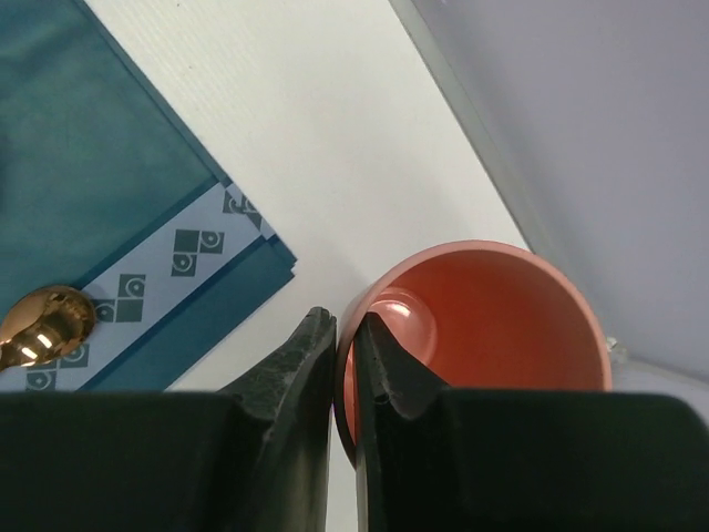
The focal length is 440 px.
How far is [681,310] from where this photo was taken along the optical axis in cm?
39.3

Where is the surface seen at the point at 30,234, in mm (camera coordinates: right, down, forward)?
(-181, -16, 243)

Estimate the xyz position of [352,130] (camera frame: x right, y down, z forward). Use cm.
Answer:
(0.1, -9.8, 32.3)

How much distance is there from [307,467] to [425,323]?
5.57 inches

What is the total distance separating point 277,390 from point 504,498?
55 mm

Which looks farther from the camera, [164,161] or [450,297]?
[164,161]

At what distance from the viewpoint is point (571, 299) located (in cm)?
13.7

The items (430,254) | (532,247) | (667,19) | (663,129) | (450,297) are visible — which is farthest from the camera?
(532,247)

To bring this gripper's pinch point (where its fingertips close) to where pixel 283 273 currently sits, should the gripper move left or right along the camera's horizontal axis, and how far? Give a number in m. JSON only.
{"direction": "left", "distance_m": 0.046}

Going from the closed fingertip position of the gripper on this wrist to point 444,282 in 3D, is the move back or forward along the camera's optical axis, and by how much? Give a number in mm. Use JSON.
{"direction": "forward", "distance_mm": 30}

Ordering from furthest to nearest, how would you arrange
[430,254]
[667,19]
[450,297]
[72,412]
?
1. [667,19]
2. [450,297]
3. [430,254]
4. [72,412]

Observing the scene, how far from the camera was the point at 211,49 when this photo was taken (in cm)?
27.3

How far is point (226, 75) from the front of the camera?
0.279 metres

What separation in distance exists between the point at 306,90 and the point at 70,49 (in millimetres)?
141

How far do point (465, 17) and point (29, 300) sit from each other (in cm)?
35.4

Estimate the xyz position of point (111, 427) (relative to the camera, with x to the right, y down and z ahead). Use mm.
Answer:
(-17, 12, 31)

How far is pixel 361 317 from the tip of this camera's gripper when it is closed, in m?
0.024

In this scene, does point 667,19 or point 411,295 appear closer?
point 411,295

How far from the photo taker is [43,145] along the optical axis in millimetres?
241

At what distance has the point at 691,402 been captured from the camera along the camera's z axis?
1.452 ft

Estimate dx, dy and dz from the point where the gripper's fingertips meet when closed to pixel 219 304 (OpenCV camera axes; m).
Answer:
(-0.087, 0.010, 0.145)

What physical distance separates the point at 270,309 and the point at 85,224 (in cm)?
12.8

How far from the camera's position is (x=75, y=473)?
0.029 meters

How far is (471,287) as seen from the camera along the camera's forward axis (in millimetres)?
172

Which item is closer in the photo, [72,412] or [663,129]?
[72,412]

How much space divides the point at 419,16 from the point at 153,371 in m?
0.335

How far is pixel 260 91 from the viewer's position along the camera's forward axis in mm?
290
